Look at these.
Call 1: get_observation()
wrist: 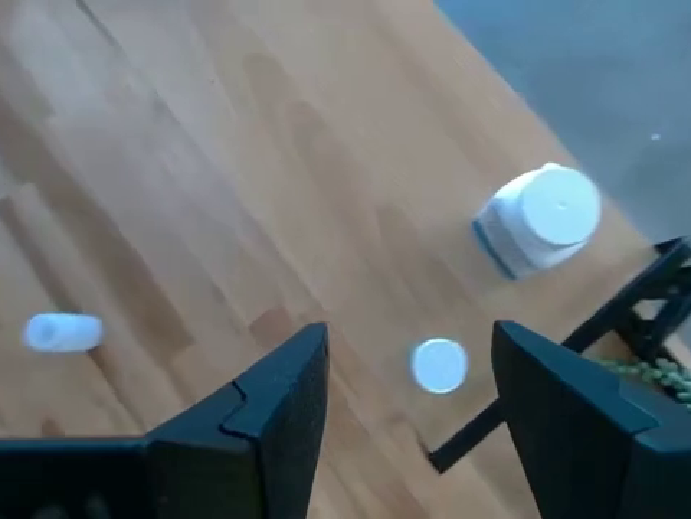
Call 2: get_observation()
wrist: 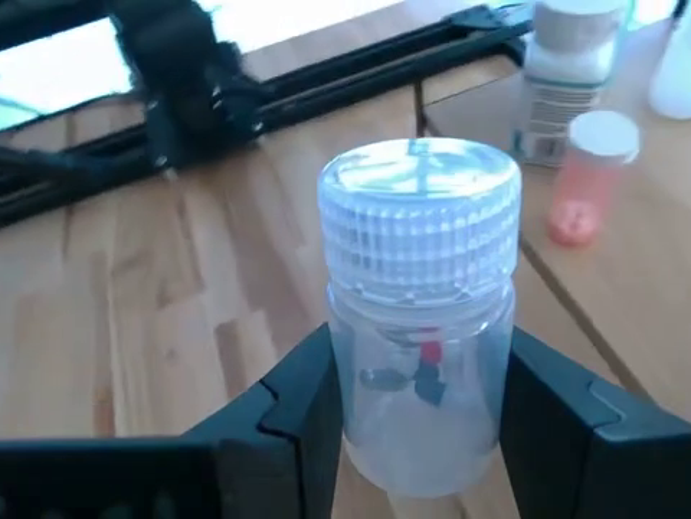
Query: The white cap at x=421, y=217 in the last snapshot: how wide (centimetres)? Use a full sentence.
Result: The physical width of the white cap at x=421, y=217 in the last snapshot comes out to 3.3 centimeters.
